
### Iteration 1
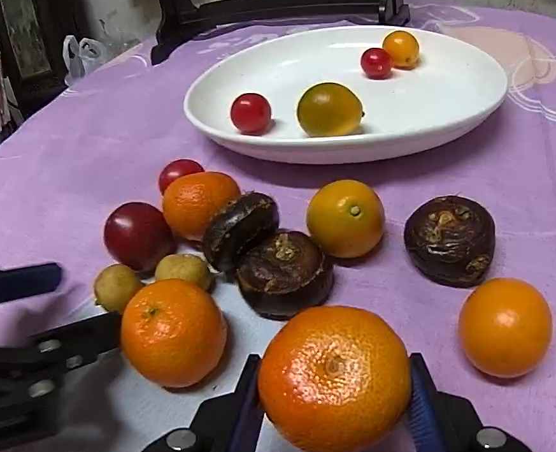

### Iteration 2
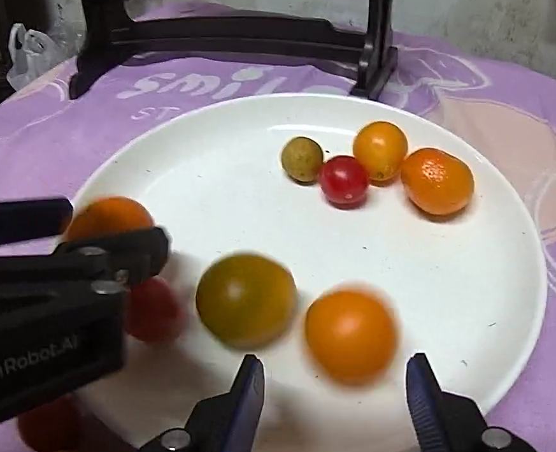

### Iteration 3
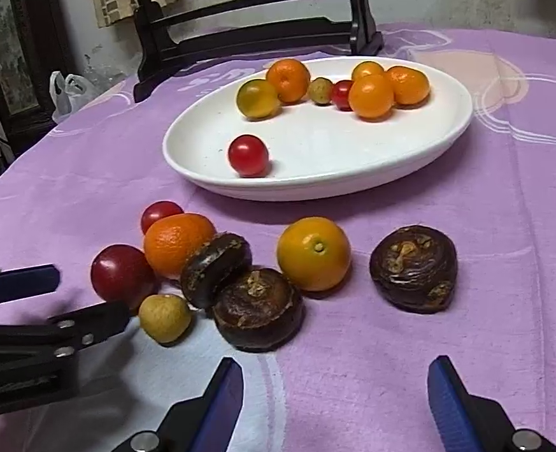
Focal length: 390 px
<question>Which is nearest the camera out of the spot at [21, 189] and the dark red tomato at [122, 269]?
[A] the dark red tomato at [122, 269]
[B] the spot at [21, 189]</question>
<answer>[A] the dark red tomato at [122, 269]</answer>
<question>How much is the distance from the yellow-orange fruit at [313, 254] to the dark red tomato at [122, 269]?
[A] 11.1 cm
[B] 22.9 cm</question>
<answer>[A] 11.1 cm</answer>
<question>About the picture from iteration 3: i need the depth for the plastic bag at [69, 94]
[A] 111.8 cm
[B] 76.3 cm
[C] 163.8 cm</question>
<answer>[A] 111.8 cm</answer>
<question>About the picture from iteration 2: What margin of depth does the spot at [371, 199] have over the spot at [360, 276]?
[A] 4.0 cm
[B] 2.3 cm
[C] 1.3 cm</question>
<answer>[A] 4.0 cm</answer>
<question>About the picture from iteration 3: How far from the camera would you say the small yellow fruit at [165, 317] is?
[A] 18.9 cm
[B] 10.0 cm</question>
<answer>[A] 18.9 cm</answer>
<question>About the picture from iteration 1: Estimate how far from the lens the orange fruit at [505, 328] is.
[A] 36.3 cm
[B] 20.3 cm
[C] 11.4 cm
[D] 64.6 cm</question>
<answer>[C] 11.4 cm</answer>
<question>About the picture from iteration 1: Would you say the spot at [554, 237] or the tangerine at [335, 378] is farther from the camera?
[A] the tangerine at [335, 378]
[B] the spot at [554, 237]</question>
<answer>[B] the spot at [554, 237]</answer>
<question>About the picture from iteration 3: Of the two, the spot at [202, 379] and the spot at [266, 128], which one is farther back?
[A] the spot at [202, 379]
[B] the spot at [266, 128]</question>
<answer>[B] the spot at [266, 128]</answer>
